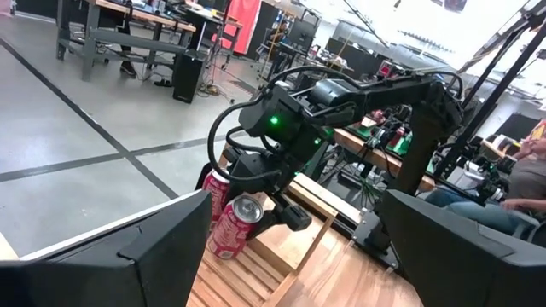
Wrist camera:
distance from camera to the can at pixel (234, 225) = 1.5 feet
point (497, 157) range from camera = 5.6 feet
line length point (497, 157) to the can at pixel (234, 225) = 6.3 feet
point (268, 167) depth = 1.4 feet
